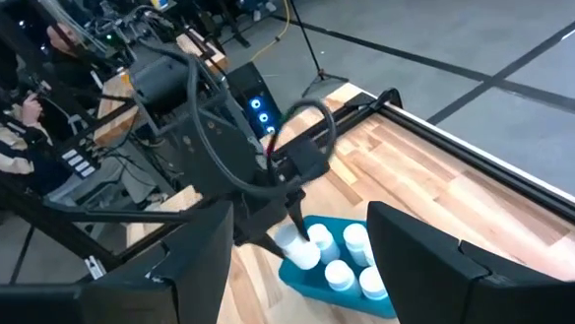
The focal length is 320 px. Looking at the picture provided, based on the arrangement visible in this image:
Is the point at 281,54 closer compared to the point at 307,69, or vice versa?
the point at 307,69

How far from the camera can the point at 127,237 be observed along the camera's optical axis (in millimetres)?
828

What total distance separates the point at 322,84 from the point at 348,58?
0.400 meters

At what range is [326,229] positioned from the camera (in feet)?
1.768

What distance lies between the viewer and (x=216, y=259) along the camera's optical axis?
82mm

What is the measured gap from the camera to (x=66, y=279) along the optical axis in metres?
2.241

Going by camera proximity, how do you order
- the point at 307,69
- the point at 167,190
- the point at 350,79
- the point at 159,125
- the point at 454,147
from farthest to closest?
1. the point at 307,69
2. the point at 350,79
3. the point at 167,190
4. the point at 454,147
5. the point at 159,125

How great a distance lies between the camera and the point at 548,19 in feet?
7.199

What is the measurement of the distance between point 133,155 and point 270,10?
4.039 metres

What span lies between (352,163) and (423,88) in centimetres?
176.9

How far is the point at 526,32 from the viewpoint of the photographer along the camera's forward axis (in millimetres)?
2189

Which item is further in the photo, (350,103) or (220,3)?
(220,3)

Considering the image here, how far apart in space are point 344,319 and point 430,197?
0.854 ft

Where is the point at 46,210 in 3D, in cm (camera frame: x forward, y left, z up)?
(58.9, 45.7, -9.2)

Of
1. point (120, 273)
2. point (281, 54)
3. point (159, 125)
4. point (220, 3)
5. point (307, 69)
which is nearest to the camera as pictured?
point (120, 273)

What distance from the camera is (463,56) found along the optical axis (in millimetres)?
2286

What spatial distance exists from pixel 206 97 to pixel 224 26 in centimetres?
514.3

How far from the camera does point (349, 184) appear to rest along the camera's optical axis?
0.675m

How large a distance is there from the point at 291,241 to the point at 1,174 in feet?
1.716

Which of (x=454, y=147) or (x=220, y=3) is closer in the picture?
(x=454, y=147)

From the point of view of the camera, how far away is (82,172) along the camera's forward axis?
5.486 ft

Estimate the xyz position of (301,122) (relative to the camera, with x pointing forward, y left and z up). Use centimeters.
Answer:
(90.2, -3.9, 11.0)

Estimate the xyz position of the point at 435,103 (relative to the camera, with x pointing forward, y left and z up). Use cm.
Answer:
(205.6, -93.6, 36.8)
